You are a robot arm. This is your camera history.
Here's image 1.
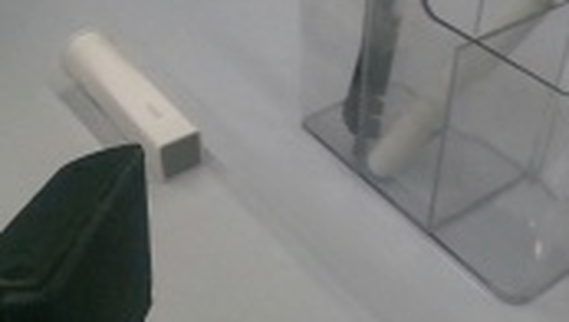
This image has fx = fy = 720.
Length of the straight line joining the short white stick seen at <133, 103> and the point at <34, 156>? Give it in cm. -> 4.8 centimetres
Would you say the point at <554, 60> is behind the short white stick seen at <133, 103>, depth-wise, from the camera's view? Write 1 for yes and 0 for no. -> 0
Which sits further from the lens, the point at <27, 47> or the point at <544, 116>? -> The point at <27, 47>
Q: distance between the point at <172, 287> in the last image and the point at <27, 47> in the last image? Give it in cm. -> 18.1 centimetres
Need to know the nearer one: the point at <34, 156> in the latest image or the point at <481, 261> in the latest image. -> The point at <481, 261> in the latest image
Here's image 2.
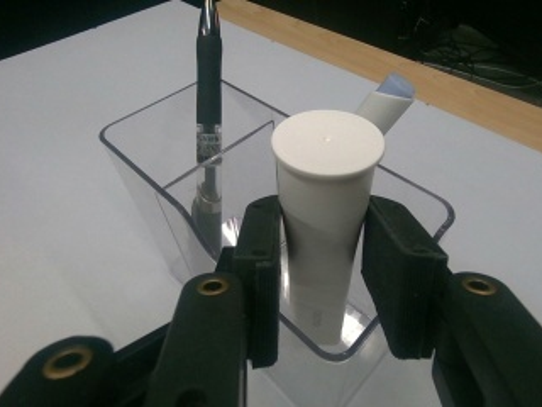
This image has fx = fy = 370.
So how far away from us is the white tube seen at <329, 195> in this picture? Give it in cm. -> 7.8 centimetres
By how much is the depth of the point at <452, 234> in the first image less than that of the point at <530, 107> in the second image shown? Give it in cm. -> 10.1 centimetres
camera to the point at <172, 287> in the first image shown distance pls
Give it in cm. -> 24.5 centimetres
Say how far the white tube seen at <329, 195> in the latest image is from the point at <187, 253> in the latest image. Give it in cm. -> 8.8 centimetres
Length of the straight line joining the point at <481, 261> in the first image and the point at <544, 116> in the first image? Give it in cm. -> 6.7 centimetres
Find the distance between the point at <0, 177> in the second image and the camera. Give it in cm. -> 29.2 centimetres
